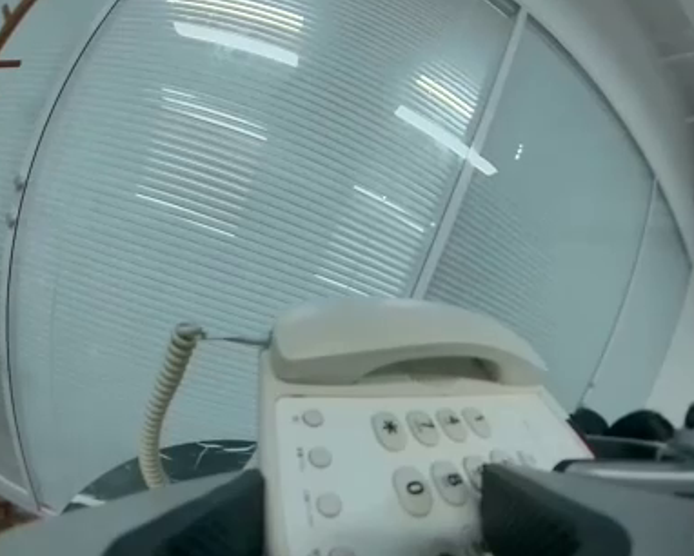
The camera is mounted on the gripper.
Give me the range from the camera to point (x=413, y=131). 72.8 centimetres.
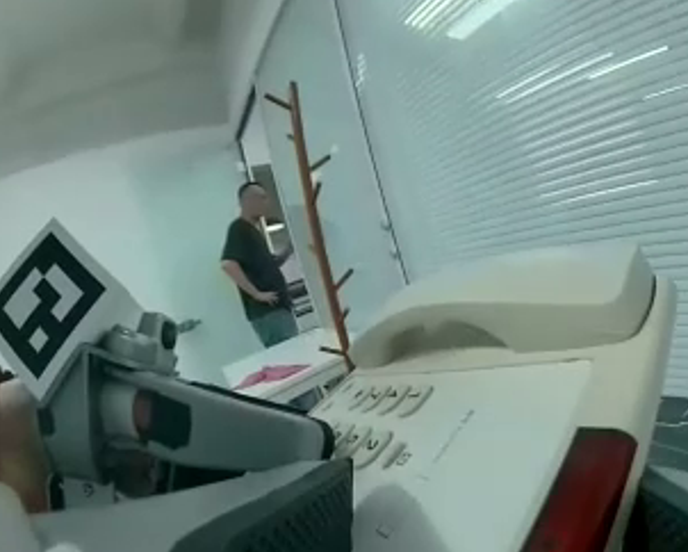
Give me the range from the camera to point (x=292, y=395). 143.4 centimetres.
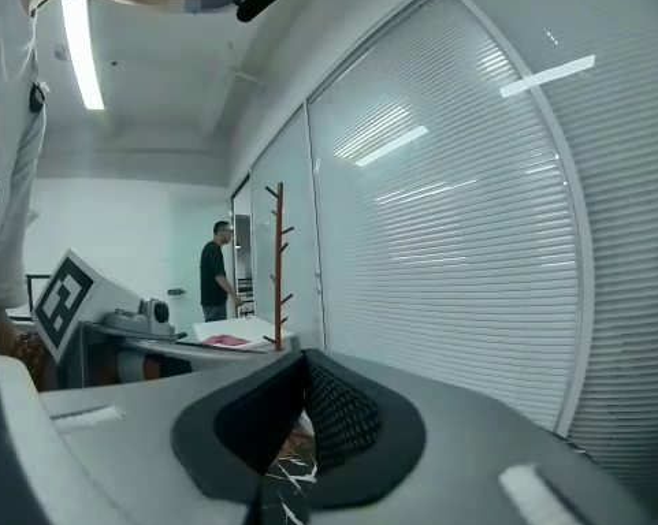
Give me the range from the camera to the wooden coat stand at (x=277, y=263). 119.2 centimetres.
